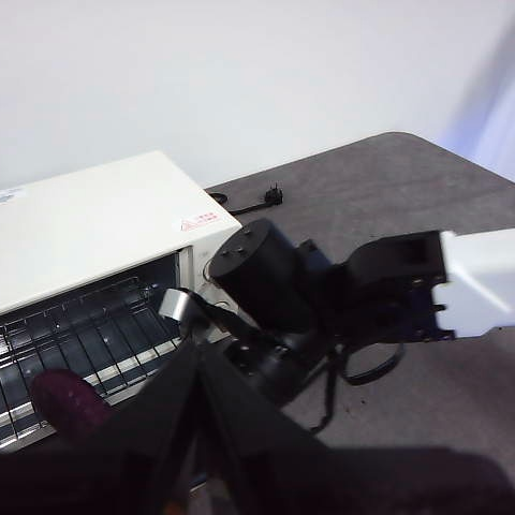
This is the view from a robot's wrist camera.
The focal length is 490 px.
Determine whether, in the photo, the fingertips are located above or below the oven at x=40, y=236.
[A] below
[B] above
A
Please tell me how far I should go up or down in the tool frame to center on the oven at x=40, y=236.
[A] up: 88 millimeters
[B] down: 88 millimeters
B
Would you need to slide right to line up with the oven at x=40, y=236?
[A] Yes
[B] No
B
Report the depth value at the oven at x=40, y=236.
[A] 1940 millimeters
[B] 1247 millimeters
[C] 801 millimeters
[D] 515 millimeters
D
